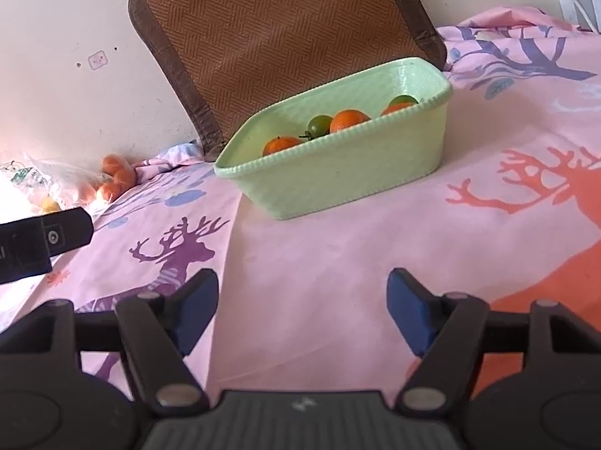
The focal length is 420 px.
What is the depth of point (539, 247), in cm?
16.5
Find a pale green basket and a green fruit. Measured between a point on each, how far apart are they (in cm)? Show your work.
Pale green basket: at (395, 149), depth ≈ 24.5 cm
Green fruit: at (314, 124), depth ≈ 37.6 cm
Gap across the image ≈ 5.4 cm
Depth gap = 37.6 − 24.5 = 13.1 cm
Total distance = √(gap across the image² + depth gap²) = √(5.4² + 13.1²) = 14.2 cm
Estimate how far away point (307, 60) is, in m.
0.565
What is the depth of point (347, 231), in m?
0.241
